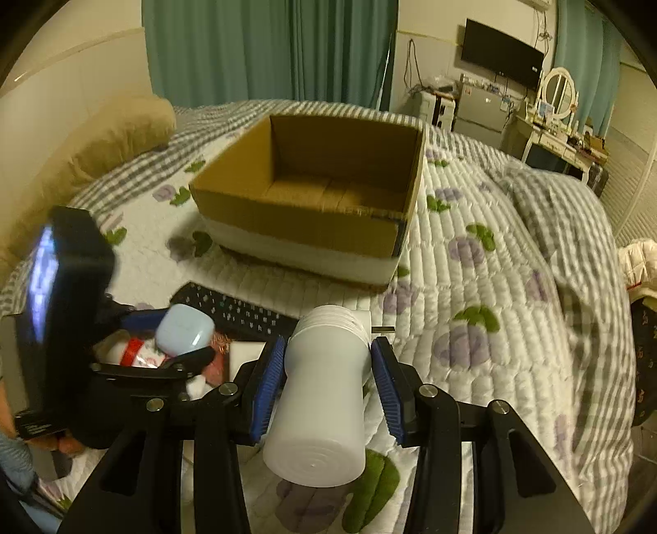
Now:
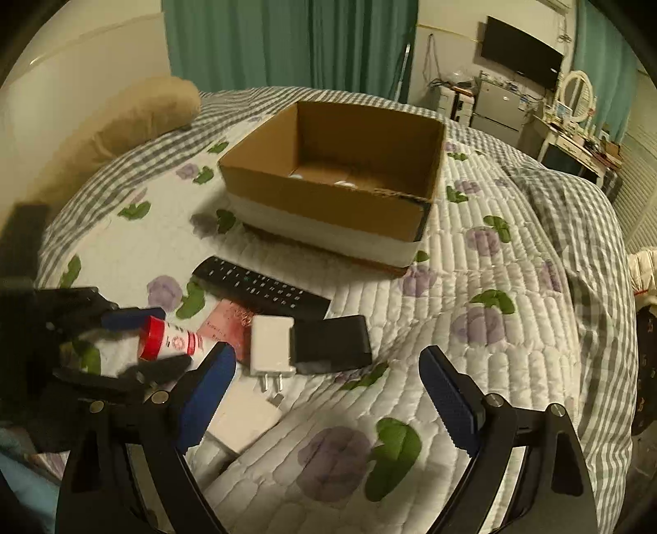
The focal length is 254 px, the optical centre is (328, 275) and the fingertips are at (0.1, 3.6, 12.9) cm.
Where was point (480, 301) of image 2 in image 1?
[464, 317]
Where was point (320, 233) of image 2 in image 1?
[296, 254]
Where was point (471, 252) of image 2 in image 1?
[454, 264]
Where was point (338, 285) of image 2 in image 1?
[316, 306]
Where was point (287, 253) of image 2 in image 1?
[264, 275]
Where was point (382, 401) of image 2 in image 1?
[360, 431]
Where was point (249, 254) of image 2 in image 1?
[225, 278]
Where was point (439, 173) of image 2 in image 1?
[418, 182]
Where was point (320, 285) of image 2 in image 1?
[297, 307]
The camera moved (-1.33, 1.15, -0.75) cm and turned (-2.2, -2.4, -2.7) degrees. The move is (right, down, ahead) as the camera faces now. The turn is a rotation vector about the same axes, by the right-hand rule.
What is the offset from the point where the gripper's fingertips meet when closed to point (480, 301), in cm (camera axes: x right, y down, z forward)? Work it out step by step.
In image 1: (464, 317)
Lens distortion: too large to triangulate
Depth ≈ 19.1 cm
Right of the camera ≈ 13.2 cm
Down from the camera ≈ 2.2 cm
From the fingertips = (right, down, depth) - fingertips = (13.2, 2.2, 19.1) - (0.1, 3.6, 12.9) = (13.1, -1.4, 6.2) cm
Would closing now pinch that exact spot? no
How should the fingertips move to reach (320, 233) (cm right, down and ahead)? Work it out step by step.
In image 1: (296, 254)
Lens distortion: too large to triangulate
Depth ≈ 25.1 cm
Right of the camera = (x - centre x) · depth / focal length = (320 - 328) · 25.1 / 254 = -0.8 cm
Down from the camera = (y - centre y) · depth / focal length = (233 - 275) · 25.1 / 254 = -4.2 cm
From the fingertips = (right, down, depth) - fingertips = (-0.8, -4.2, 25.1) - (0.1, 3.6, 12.9) = (-0.9, -7.8, 12.2) cm
Would closing now pinch that exact spot? no
